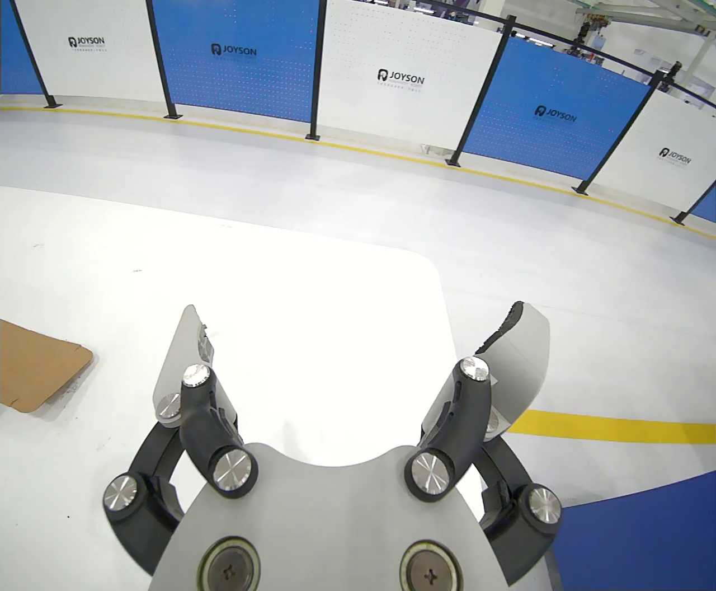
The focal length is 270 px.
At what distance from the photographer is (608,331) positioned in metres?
1.397

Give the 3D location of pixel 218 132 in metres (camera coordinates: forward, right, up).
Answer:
(2.455, -1.133, 1.439)

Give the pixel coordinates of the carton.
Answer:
(34, 363)

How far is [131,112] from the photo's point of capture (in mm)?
2521

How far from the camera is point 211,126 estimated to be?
2.510 m

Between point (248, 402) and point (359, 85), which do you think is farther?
point (359, 85)

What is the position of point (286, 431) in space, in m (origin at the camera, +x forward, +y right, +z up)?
(0.250, -0.052, -0.136)

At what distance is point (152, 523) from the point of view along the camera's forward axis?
6.0cm

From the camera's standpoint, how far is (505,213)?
2088mm

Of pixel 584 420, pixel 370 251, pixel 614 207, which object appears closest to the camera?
pixel 370 251

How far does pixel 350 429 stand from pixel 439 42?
2.857m

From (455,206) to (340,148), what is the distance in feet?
4.123

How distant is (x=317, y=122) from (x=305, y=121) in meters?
0.109

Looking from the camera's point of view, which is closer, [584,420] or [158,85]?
[584,420]

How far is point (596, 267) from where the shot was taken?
5.730ft

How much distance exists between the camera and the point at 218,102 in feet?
7.951

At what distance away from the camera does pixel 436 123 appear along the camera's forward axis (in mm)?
2431

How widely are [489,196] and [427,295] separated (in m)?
2.350
